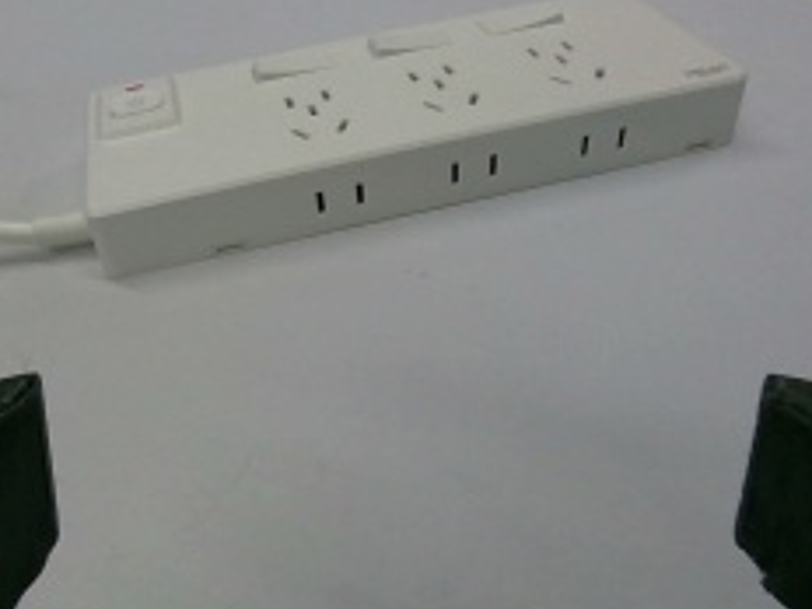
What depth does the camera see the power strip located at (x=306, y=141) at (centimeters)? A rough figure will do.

24 cm

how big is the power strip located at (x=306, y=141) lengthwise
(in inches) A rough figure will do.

8 in

